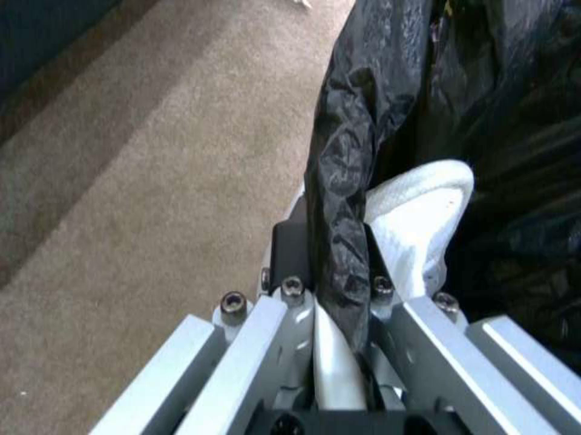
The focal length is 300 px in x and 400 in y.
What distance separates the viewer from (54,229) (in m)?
0.40

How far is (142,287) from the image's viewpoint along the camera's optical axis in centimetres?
40.3

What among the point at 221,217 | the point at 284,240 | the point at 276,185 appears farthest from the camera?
the point at 276,185

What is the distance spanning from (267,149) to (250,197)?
86mm

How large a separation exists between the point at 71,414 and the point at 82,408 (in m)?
0.01

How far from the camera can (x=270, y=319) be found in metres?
0.09

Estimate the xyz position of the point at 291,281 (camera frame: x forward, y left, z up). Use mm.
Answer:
(102, -1, -17)

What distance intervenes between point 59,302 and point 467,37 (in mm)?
465

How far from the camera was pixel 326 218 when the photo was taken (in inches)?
4.04

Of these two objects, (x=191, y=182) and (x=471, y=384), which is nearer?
(x=471, y=384)

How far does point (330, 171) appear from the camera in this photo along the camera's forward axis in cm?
10.8

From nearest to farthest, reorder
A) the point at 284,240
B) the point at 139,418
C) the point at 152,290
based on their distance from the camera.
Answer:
the point at 139,418 < the point at 284,240 < the point at 152,290

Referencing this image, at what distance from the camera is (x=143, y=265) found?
413 millimetres

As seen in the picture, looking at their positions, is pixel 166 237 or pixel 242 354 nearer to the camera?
pixel 242 354

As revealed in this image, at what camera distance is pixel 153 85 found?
0.52m

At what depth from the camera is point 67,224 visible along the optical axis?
0.41 m

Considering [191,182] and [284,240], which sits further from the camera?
[191,182]

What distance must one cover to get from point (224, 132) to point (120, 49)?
217mm

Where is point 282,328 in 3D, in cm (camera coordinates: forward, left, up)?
(8.6, 0.2, -2.5)

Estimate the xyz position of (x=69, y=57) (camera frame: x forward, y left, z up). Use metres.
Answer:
(0.491, 0.369, 0.200)

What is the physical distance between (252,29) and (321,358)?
0.66 meters

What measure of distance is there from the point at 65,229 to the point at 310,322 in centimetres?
43.7

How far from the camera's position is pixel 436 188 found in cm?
14.0
